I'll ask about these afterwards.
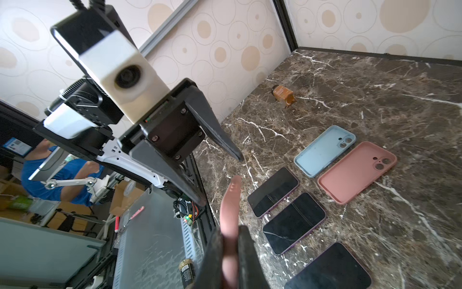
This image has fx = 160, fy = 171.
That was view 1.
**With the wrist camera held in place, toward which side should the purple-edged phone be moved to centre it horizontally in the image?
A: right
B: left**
B

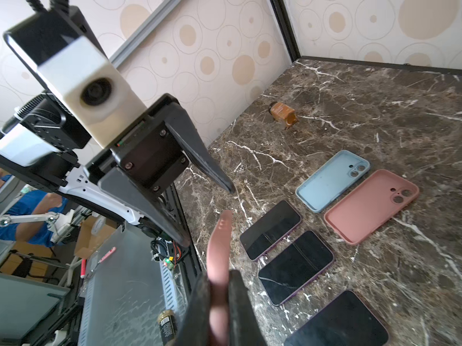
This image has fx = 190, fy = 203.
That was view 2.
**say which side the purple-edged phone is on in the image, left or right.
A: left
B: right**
B

